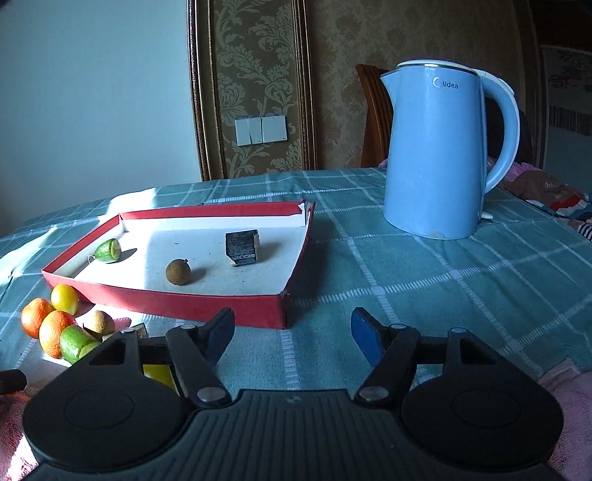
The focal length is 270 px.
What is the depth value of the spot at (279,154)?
36.3 inches
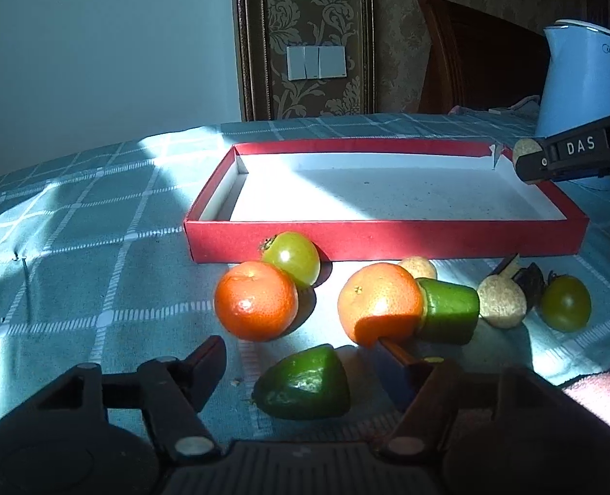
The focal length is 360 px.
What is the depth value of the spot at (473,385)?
3.2 inches
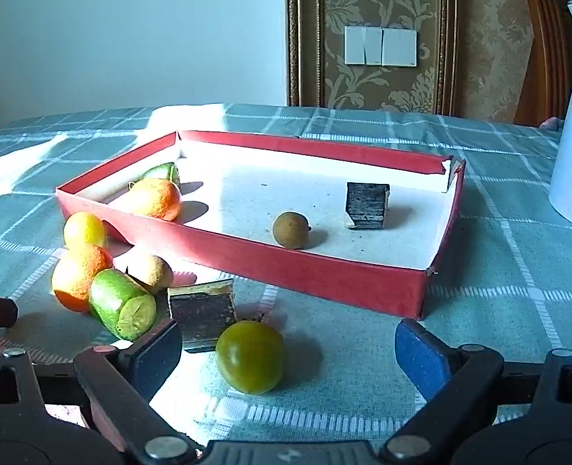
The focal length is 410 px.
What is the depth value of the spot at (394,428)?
6.6 inches
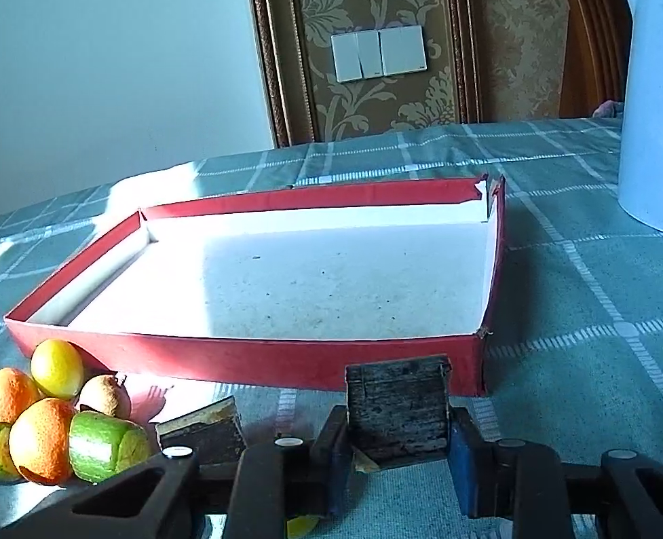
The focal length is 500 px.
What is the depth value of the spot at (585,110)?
37.3 inches
